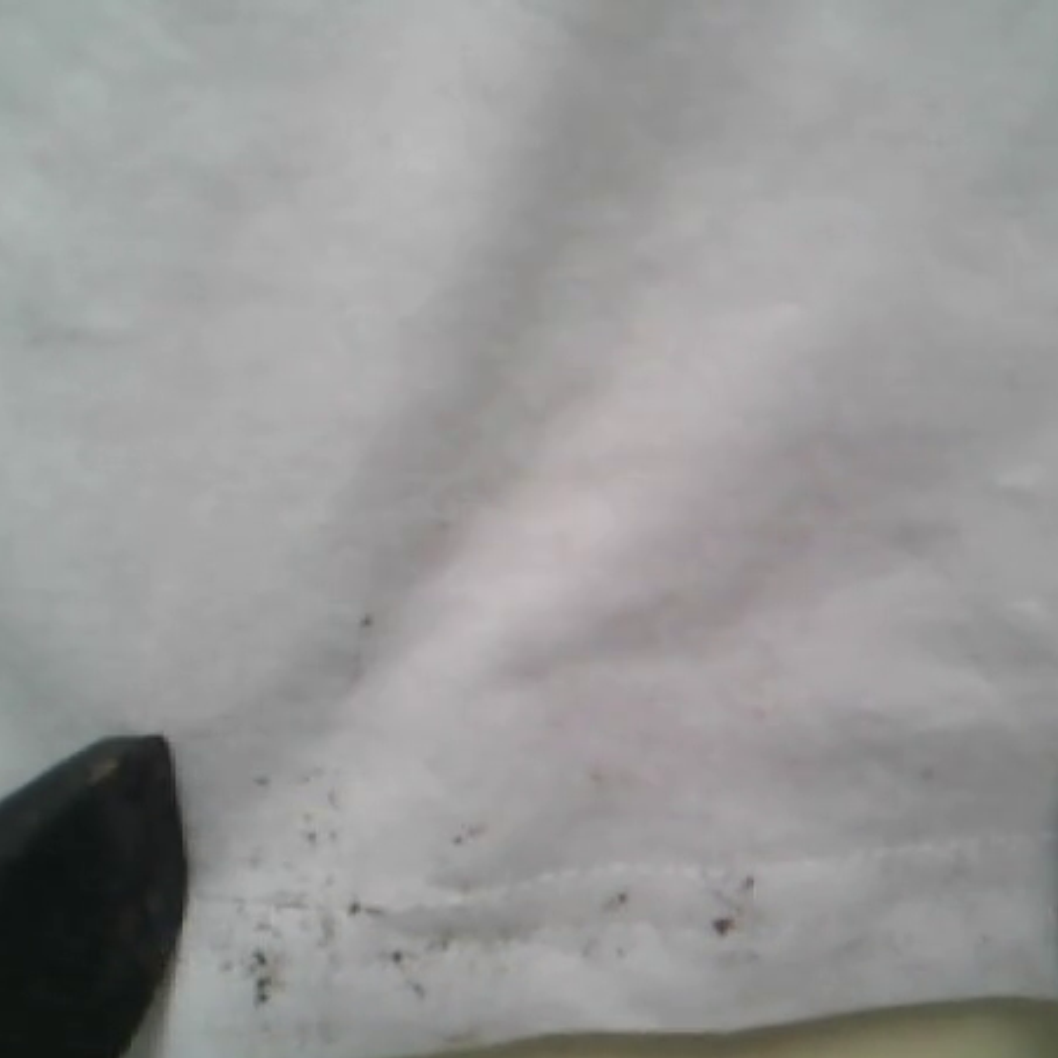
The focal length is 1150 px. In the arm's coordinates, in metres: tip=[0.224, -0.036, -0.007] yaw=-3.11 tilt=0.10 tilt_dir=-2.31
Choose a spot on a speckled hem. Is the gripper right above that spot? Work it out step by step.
Speckled hem: at (584, 902)
Where the gripper would land: (639, 817)
Offset right in the image ≈ -0.005 m
Offset up in the image ≈ -0.008 m
Image right, in the arm's axes = (cos(yaw), sin(yaw)) = (cos(-3.11), sin(-3.11)) = (-1.000, -0.032)
Image up, in the arm's axes = (-sin(yaw), cos(yaw)) = (0.032, -1.000)
Move = offset right * image right + offset up * image up = -0.005 * (-1.000, -0.032) + (-0.008) * (0.032, -1.000) = (0.005, 0.008) m
Target = tip + move = (0.224, -0.036) + (0.005, 0.008) = (0.229, -0.028) m
Distance to move = sqrt(0.005^2 + 0.008^2) = 0.009 m
Lined up (within 0.02 m)? 0.009 < 0.02, so yes
